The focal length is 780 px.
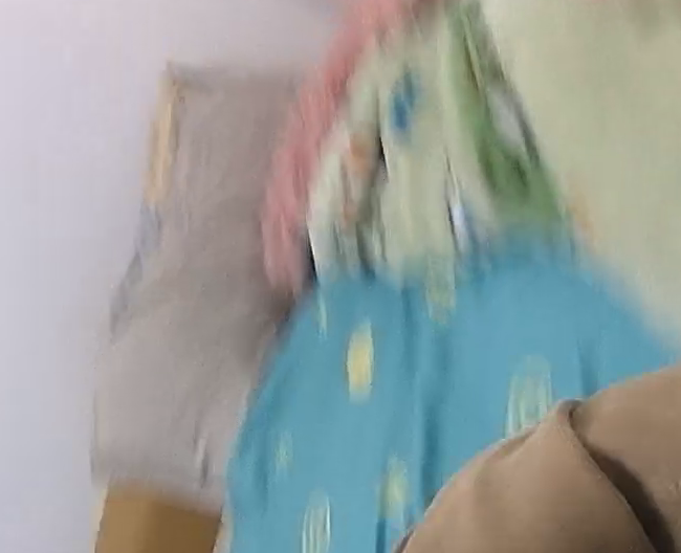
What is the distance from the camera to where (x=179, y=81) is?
4.246ft

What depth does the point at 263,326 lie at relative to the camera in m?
1.158

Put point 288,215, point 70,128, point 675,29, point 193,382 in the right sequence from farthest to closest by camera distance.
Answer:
point 70,128, point 193,382, point 288,215, point 675,29

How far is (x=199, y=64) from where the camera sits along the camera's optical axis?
134.6 cm

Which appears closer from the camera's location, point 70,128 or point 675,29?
point 675,29

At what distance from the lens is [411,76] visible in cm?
68.0

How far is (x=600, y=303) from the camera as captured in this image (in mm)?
498

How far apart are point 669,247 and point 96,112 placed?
1.209m

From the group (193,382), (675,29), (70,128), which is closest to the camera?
(675,29)

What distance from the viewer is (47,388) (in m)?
1.331

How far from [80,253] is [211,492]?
1.578 feet

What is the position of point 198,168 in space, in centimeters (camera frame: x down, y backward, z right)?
(-17.3, -120.8, -22.3)

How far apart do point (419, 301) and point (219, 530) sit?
0.670m

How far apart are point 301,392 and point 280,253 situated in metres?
0.198

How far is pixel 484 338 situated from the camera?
0.635 metres

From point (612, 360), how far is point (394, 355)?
33.3 cm

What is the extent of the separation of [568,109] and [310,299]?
774 millimetres

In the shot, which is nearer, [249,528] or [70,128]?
[249,528]

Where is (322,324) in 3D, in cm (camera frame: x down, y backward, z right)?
(6.1, -101.8, -2.4)

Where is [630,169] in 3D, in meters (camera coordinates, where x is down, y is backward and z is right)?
(-0.045, -0.293, 0.113)

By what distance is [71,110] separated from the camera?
51.09 inches

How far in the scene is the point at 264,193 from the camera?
117.7 cm
